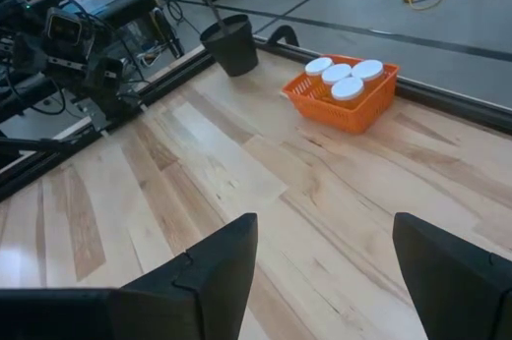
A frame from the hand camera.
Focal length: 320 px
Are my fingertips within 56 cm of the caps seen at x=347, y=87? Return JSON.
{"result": true}
